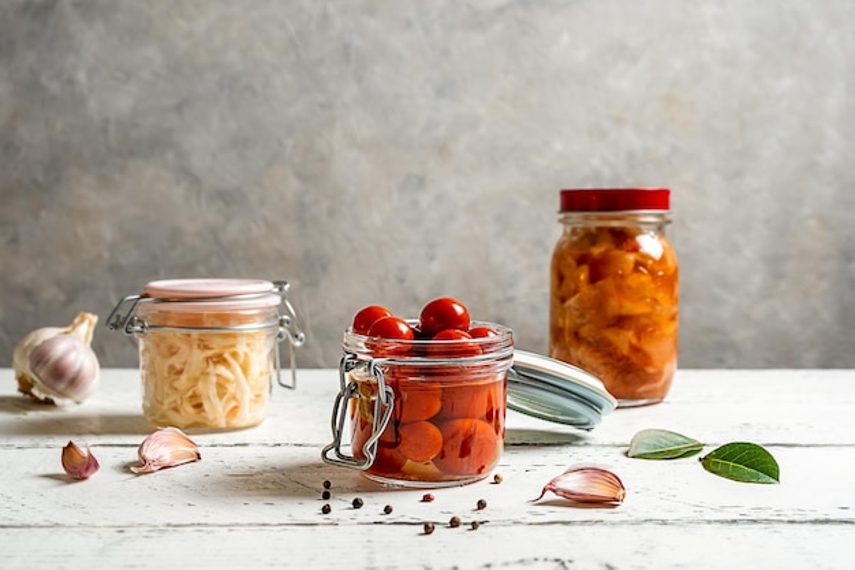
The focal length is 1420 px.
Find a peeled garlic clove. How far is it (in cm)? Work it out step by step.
Pixel: (587, 485)
Opposite edges: (547, 484), (626, 491)
Apparent size = sqrt((626 - 547)**2 + (491 - 484)**2) = 79 px
Real size ~ 4.0 cm
Depth = focal length * real size / apparent size = 1420 * 4.0 / 79 = 71.9 cm
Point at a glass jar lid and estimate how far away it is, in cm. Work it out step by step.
Pixel: (212, 294)
Opposite edges: (142, 294), (279, 295)
Apparent size = sqrt((279 - 142)**2 + (295 - 294)**2) = 137 px
Real size ~ 7.9 cm
Depth = focal length * real size / apparent size = 1420 * 7.9 / 137 = 81.9 cm
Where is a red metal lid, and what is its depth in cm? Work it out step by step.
Pixel: (615, 200)
Opposite edges: (562, 201), (669, 198)
Apparent size = sqrt((669 - 562)**2 + (201 - 198)**2) = 107 px
Real size ~ 6.8 cm
Depth = focal length * real size / apparent size = 1420 * 6.8 / 107 = 90.2 cm
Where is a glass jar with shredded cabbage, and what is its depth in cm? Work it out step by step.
Pixel: (206, 351)
Opposite edges: (197, 428), (216, 279)
Apparent size = sqrt((216 - 197)**2 + (428 - 279)**2) = 150 px
Real size ~ 8.7 cm
Depth = focal length * real size / apparent size = 1420 * 8.7 / 150 = 82.4 cm
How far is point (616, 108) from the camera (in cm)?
111.2
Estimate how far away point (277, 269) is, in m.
1.122
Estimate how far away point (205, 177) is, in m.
1.107
